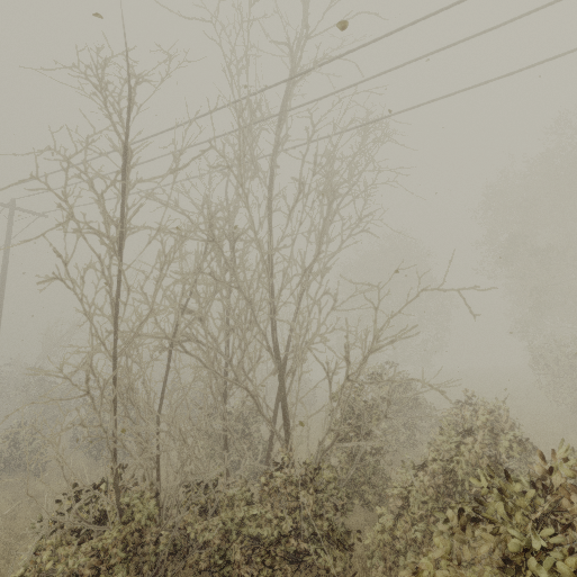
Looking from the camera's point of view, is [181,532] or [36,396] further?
[36,396]

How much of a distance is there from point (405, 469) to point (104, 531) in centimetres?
574

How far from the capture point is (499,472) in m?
6.85

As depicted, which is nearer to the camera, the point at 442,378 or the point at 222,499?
the point at 222,499

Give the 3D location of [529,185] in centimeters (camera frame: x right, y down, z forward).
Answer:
(1744, -753, 2533)

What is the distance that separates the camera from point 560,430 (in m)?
15.5

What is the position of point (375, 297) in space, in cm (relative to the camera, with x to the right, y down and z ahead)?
(767, 72, 3173)

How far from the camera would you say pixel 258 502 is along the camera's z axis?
24.1ft

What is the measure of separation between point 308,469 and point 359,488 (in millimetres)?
2918

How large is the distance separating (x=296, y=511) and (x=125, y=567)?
3.06 m

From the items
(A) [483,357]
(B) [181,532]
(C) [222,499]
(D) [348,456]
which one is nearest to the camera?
(B) [181,532]

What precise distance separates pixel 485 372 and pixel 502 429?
33.8m

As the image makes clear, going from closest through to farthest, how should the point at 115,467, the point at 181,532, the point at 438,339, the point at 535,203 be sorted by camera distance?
the point at 115,467
the point at 181,532
the point at 535,203
the point at 438,339

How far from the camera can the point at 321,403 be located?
28319 millimetres

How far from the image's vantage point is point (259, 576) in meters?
6.04

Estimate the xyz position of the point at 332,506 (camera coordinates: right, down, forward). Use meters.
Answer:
(0.82, 4.03, 6.93)

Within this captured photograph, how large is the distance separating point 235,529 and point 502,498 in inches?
199

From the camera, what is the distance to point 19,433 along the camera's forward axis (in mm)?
15683

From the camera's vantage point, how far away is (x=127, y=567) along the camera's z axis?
6405 millimetres

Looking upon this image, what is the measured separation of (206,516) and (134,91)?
8.21 meters

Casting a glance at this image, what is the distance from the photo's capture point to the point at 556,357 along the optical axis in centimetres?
1814

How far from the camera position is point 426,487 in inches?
286

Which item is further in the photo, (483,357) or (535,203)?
(483,357)
